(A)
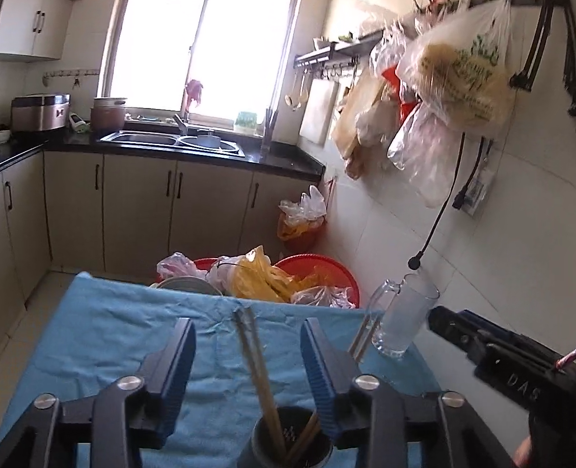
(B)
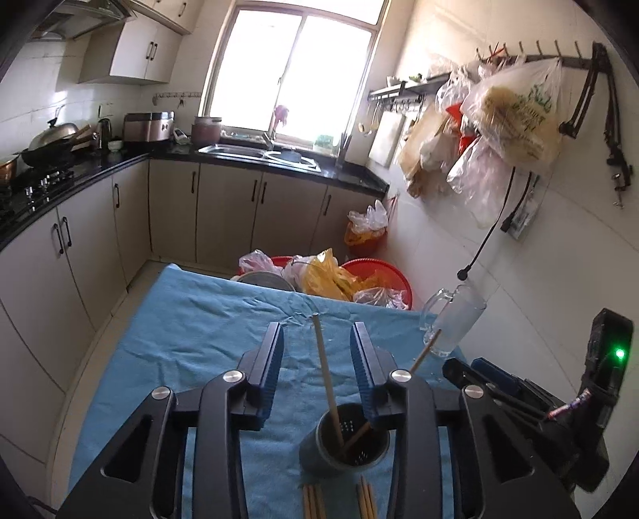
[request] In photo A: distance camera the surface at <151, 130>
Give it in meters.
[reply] Roughly 1.63 meters
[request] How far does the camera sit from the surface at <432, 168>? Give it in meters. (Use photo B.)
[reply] Roughly 0.81 meters
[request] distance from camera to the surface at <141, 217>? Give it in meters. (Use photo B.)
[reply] Roughly 1.20 meters
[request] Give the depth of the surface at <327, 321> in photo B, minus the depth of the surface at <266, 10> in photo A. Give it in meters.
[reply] -1.07 meters
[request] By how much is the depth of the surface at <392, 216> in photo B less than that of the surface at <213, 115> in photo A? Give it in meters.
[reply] 0.58 meters
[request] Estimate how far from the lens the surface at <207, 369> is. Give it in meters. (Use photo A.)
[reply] Roughly 0.39 meters
